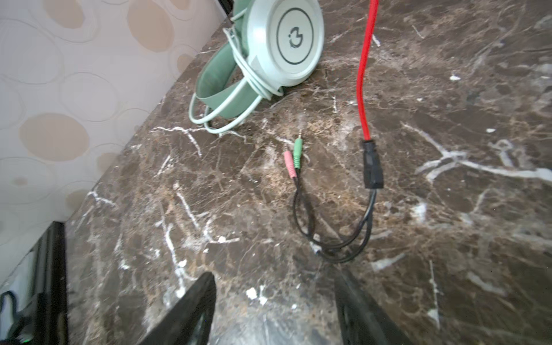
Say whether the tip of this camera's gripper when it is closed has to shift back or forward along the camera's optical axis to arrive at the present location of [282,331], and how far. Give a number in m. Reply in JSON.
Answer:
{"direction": "forward", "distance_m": 0.053}

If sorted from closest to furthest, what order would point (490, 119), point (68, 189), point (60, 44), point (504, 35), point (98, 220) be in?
point (490, 119) < point (504, 35) < point (98, 220) < point (60, 44) < point (68, 189)

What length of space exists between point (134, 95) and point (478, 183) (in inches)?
26.58

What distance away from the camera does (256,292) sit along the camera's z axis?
6.67 inches

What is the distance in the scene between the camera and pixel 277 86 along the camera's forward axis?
9.51 inches

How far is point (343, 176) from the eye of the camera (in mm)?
179

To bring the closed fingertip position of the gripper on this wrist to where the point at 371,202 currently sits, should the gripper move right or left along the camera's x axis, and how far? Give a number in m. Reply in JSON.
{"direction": "right", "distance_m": 0.075}

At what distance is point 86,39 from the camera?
428 mm

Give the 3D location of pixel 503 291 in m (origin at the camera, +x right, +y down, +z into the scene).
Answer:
(0.125, 0.063, 0.106)

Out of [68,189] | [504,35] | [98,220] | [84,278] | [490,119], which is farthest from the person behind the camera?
[68,189]

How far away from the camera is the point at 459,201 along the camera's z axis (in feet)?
0.433

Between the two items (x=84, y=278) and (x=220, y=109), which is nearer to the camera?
(x=220, y=109)

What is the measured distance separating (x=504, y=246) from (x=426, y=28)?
0.688 feet

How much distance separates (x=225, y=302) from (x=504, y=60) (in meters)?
0.307

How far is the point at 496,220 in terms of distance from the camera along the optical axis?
12.0cm

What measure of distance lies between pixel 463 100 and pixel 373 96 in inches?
2.78

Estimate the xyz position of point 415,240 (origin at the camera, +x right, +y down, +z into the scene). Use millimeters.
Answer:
(96, 46, 134)

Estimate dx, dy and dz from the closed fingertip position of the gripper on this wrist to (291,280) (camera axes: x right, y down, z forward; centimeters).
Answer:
(1.4, 3.5, 6.6)

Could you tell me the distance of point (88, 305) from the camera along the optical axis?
272 millimetres

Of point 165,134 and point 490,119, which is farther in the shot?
point 165,134

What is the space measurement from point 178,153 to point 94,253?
0.210 metres

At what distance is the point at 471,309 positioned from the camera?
0.109m

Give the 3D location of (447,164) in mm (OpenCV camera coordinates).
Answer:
(129, -4, 145)

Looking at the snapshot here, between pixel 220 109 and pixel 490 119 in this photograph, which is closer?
pixel 490 119

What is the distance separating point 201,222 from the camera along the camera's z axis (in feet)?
0.781

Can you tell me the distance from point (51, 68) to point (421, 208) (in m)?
0.676

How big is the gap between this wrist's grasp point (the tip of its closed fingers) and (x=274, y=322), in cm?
8.5
